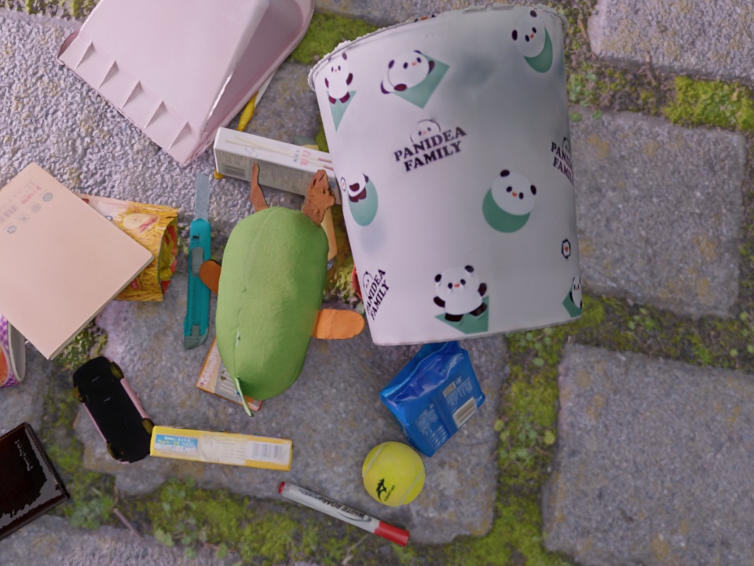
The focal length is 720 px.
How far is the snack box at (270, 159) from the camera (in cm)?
78.1
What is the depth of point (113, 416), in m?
0.76
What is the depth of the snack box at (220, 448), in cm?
74.4
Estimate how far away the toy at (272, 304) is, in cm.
72.1
